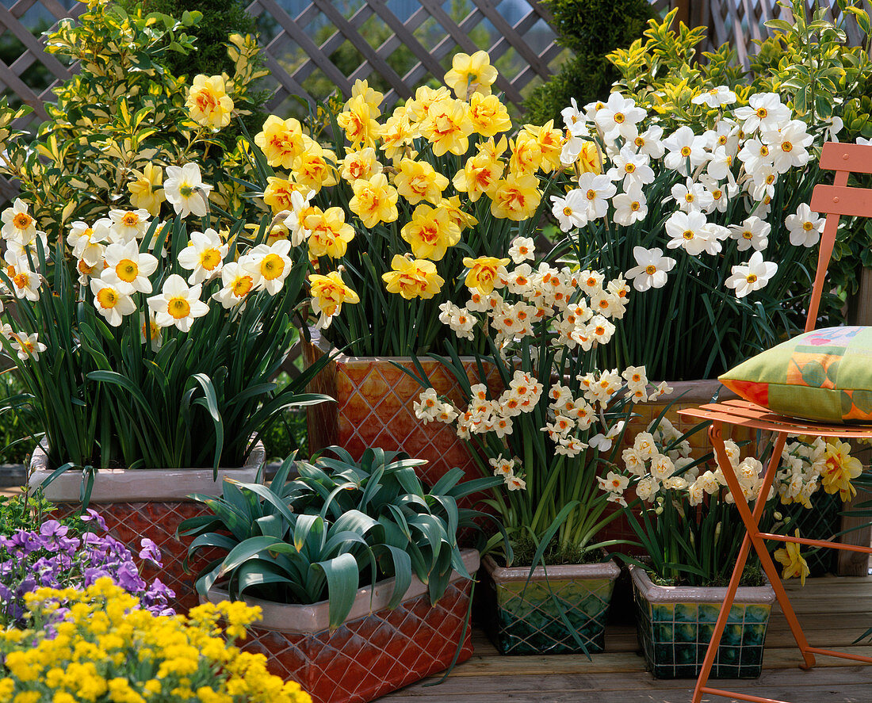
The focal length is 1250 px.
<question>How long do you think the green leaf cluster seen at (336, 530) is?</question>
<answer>Around 0.46 m.</answer>
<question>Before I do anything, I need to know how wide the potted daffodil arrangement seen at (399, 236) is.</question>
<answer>Around 0.51 m.</answer>
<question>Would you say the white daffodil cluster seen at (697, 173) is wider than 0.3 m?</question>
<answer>Yes.</answer>
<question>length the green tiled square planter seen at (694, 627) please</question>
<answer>Around 0.21 m.</answer>
